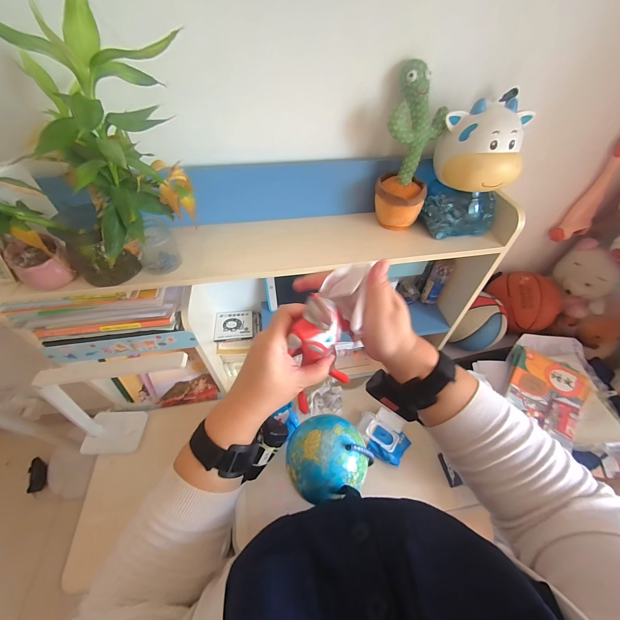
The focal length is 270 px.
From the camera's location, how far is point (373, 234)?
2.476 feet

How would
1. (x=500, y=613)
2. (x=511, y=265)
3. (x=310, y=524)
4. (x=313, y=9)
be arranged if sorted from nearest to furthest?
(x=500, y=613), (x=310, y=524), (x=313, y=9), (x=511, y=265)

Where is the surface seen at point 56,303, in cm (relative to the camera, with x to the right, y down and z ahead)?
(-53.2, -1.5, 58.7)

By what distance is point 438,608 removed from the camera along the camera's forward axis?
183 millimetres

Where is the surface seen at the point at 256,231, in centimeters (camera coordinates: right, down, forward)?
(-14.2, -21.0, 74.0)

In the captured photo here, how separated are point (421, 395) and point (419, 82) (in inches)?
22.71

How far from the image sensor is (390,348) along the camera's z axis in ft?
0.94

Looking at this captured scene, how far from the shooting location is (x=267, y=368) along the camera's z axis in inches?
10.84

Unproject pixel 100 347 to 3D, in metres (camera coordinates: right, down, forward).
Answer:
(-0.529, 0.096, 0.704)

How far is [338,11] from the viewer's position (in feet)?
2.16

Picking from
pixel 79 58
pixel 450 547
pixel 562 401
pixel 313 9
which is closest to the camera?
pixel 450 547

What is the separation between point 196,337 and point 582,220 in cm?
129.2

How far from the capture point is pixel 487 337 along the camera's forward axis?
0.88 meters

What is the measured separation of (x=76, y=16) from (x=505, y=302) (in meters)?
1.22

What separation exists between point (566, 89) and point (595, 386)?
36.10 inches

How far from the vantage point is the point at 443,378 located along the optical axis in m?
0.28

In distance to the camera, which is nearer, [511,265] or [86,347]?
[86,347]

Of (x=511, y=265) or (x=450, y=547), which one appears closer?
(x=450, y=547)

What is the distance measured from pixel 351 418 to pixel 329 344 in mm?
720

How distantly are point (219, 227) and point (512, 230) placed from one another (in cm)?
69.6

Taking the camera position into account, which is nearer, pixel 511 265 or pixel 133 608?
pixel 133 608

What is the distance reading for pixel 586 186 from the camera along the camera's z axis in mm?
845

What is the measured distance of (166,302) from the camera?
2.041ft
